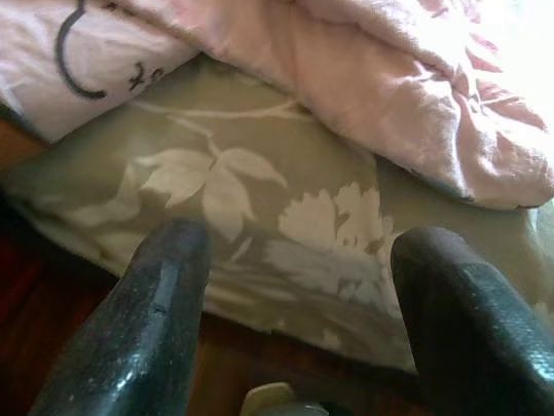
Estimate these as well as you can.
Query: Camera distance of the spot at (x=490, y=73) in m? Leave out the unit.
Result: 0.236
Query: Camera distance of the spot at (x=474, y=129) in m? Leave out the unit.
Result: 0.208
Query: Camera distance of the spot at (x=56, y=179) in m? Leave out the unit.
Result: 0.251
